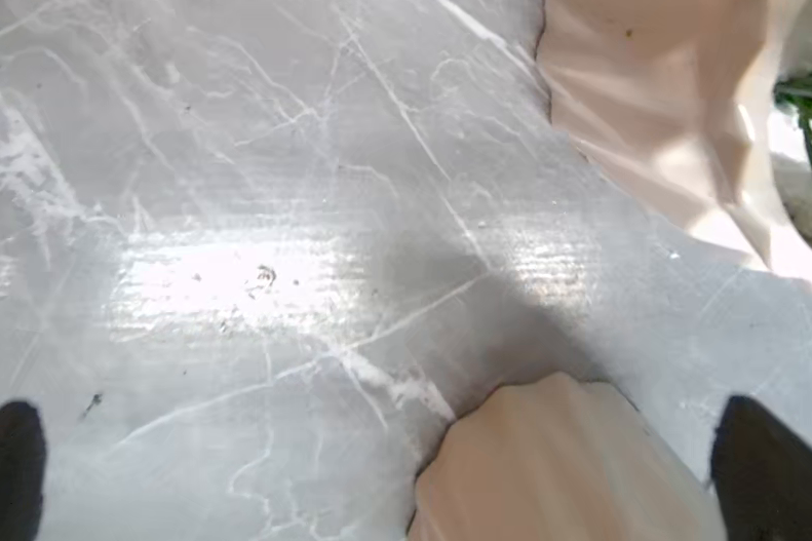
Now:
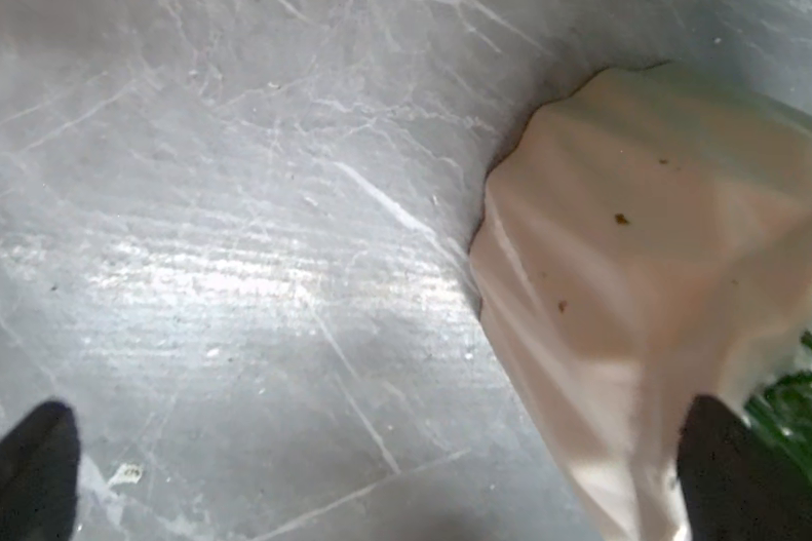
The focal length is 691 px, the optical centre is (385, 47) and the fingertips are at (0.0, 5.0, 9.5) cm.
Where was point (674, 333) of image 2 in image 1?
[728, 5]
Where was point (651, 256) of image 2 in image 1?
out of view
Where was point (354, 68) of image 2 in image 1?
out of view
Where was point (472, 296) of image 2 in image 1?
[541, 95]
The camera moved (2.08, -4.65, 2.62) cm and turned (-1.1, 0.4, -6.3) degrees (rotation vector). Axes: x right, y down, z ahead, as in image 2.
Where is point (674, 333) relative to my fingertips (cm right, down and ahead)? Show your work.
In image 1: (728, 5)
Lens distortion: small
Corrected for the turn = (728, 5) rotated by (1.1, -0.4, 6.3) degrees = (726, 29)
Disparity in y = 29 − 333 = -304 px
Pixels from centre = 29 − 47 = -18 px
Depth = (focal length × move down − pixels from centre × move ahead) / disparity = (691 × (-4.65) − (-18) × 2.62) / (-304) = (-3213.15 − (-47.16)) / (-304) = -3165.99 / (-304) = 10.4 cm
Right of the camera ≈ 4.4 cm
Down from the camera ≈ 4.0 cm
From the fingertips = (right, down, depth) − fingertips = (4.4, 4.0, 10.4) − (0.0, 5.0, 9.5) = (4.4, -1.0, 0.9) cm
Between the fingers? maybe
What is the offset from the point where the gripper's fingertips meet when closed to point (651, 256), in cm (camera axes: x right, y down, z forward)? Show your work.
In image 1: out of view, so can't triangulate
Depth by eye ≈ 12.0 cm
Right of the camera ≈ 4.6 cm
Down from the camera ≈ 3.4 cm
From the fingertips = (right, down, depth) − fingertips = (4.6, 3.4, 12.0) − (0.0, 5.0, 9.5) = (4.6, -1.6, 2.5) cm
Between the fingers? no
